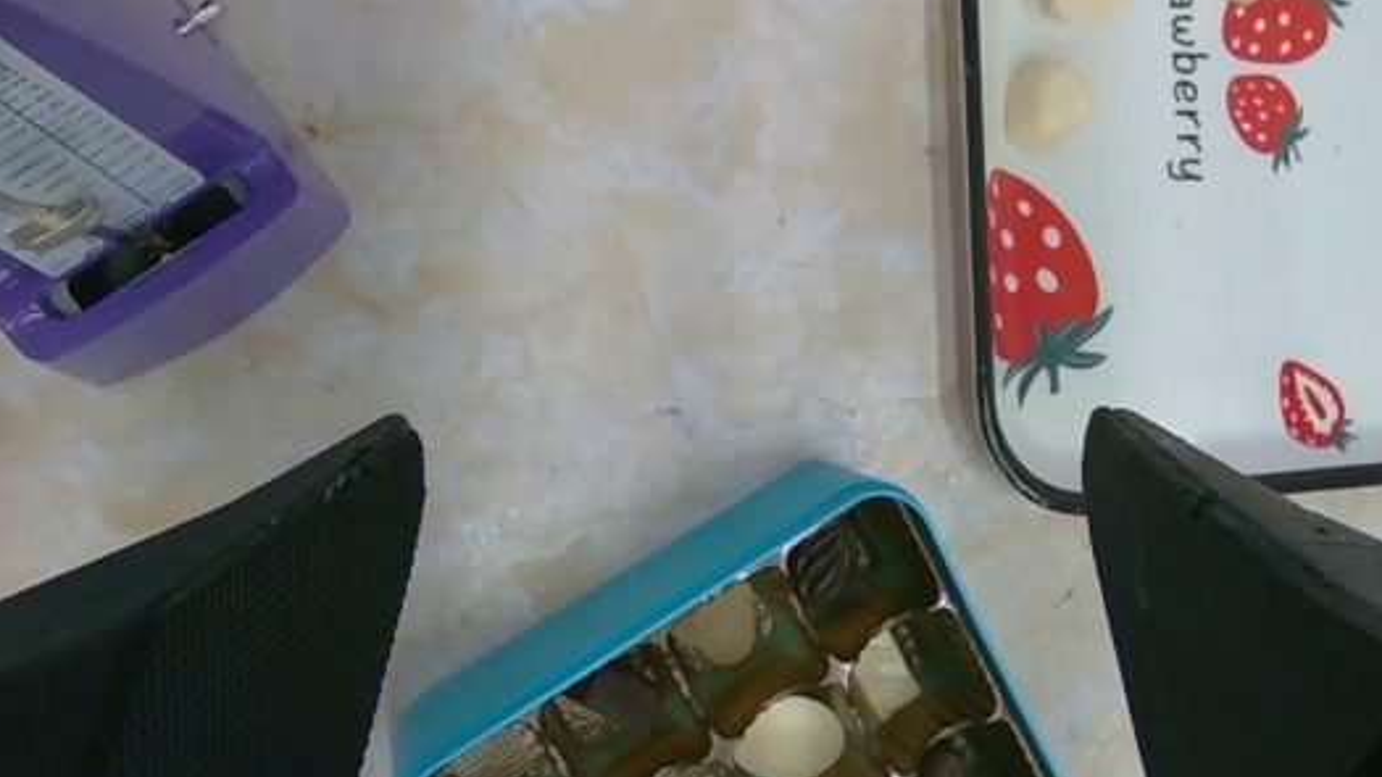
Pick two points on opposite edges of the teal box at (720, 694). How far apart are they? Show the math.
Real size ≈ 18.8 cm
Opposite edges: (425, 694), (1014, 694)
Size in pixels = 1014 - 425 = 589 px
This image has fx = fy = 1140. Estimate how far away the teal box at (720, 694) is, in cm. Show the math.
Distance from the camera = focal length × real size / size in pixels = 1140 × 18.8 / 589 = 36.4 cm
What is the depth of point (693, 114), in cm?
39.8
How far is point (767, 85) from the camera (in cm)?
40.6
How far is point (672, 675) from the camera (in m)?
0.37
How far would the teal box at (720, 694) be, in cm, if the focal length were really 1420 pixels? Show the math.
Distance from the camera = focal length × real size / size in pixels = 1420 × 18.8 / 589 = 45.3 cm
